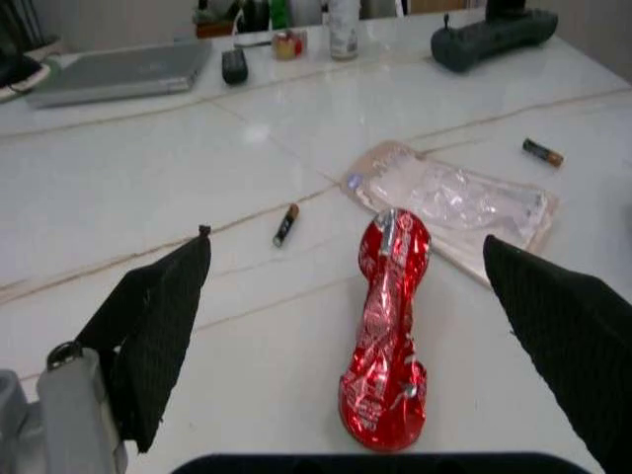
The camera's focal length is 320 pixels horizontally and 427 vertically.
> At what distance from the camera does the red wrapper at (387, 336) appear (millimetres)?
202 millimetres
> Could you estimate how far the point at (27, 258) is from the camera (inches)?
13.3 inches
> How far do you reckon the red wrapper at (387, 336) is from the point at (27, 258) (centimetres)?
38.0 centimetres
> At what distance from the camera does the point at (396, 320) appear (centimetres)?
20.6 centimetres
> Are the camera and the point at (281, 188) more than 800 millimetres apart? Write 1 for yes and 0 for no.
0
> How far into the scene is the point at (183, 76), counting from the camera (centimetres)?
55.7 centimetres
